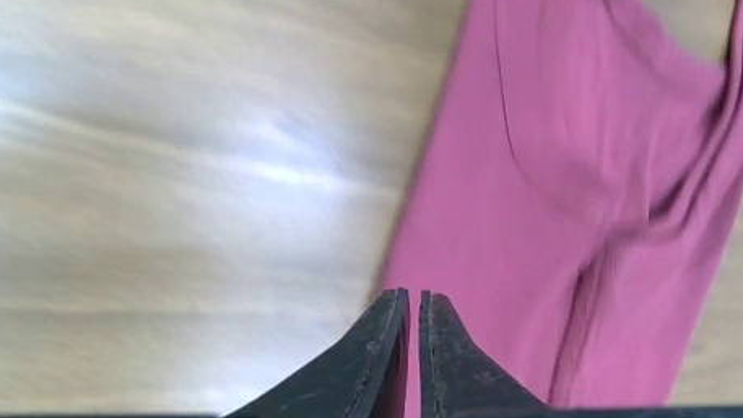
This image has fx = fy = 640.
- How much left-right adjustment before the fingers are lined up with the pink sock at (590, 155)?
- right by 8 centimetres
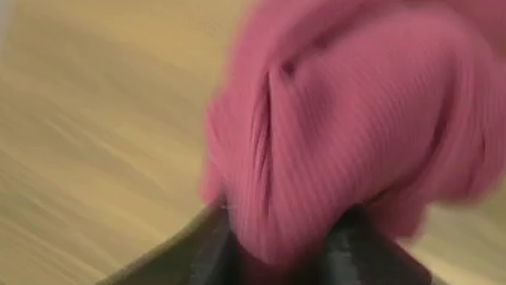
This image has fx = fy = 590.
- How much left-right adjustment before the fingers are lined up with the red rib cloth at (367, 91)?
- right by 2 centimetres
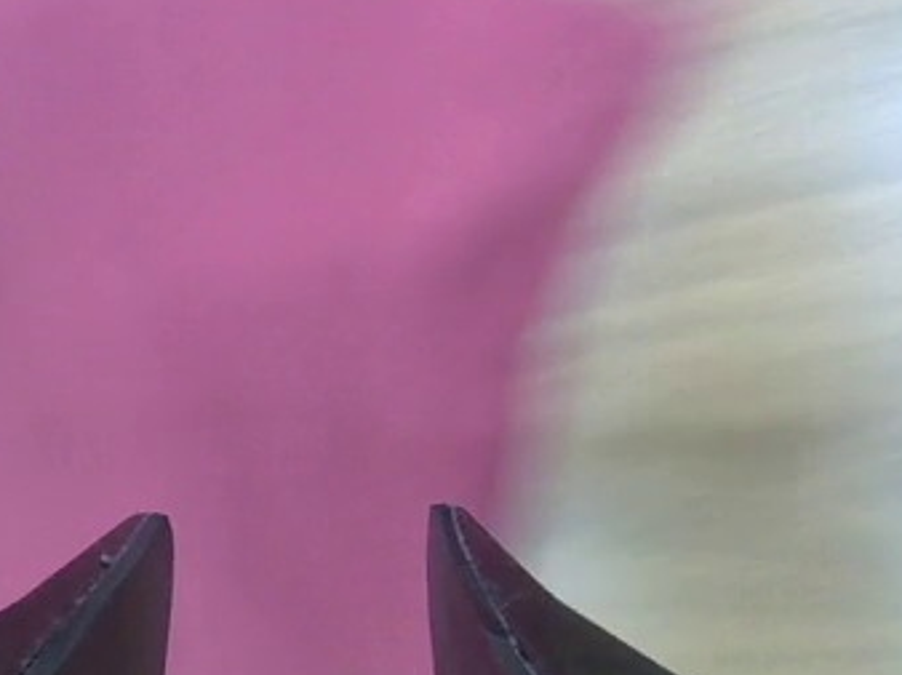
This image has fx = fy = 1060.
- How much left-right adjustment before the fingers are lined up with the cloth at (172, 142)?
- left by 3 centimetres
